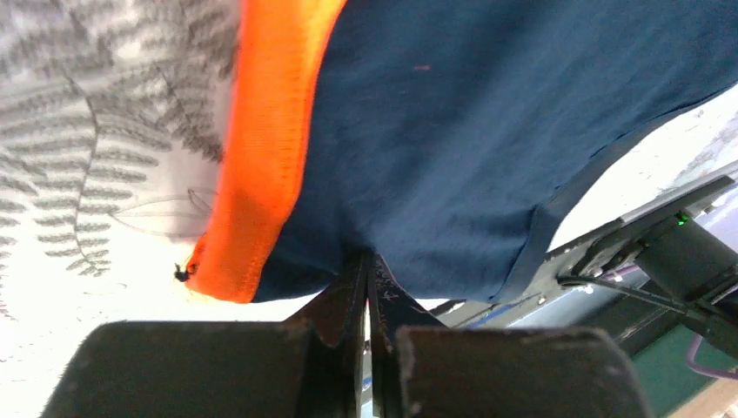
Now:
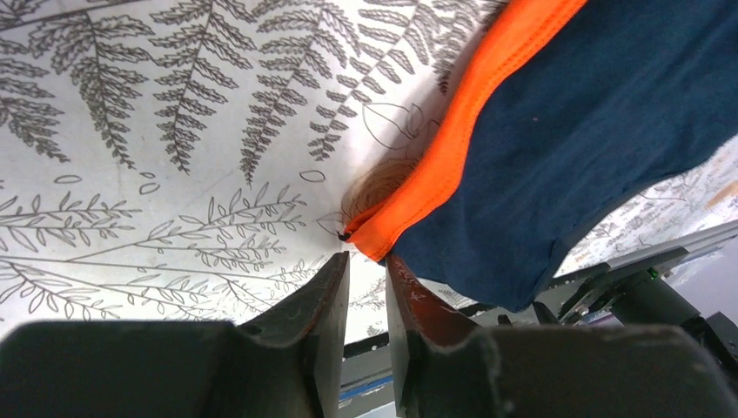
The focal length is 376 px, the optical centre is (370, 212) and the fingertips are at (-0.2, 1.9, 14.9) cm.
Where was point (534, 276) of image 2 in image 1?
[507, 257]
